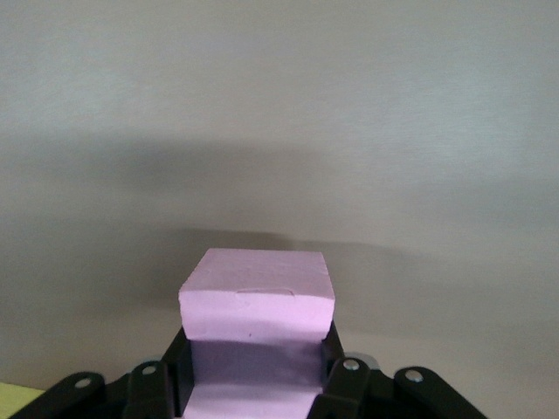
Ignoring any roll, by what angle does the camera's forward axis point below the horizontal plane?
79 degrees.
